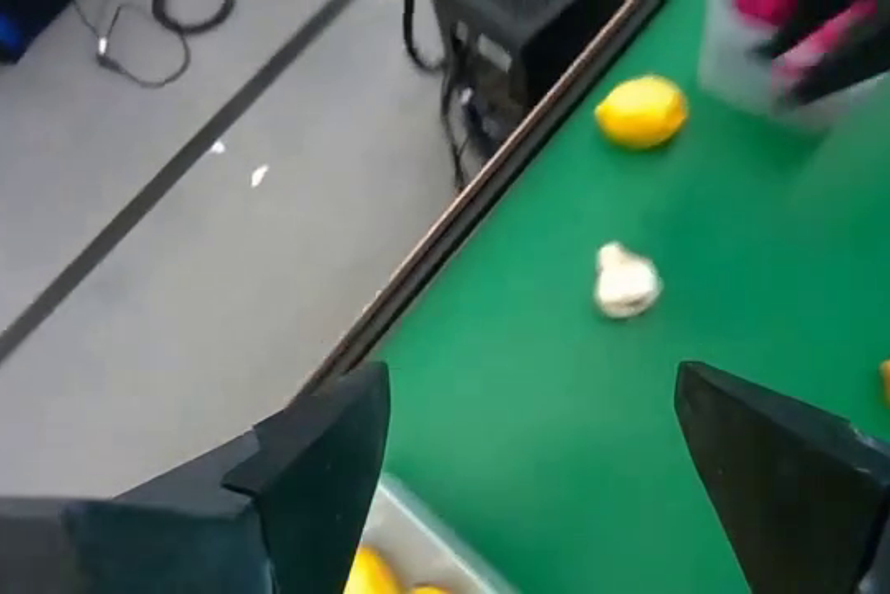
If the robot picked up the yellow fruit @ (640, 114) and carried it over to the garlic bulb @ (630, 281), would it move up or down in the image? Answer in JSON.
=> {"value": "down"}
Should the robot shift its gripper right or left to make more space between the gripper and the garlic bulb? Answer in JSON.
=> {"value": "left"}
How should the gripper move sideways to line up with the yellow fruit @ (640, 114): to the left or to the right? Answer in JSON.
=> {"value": "right"}
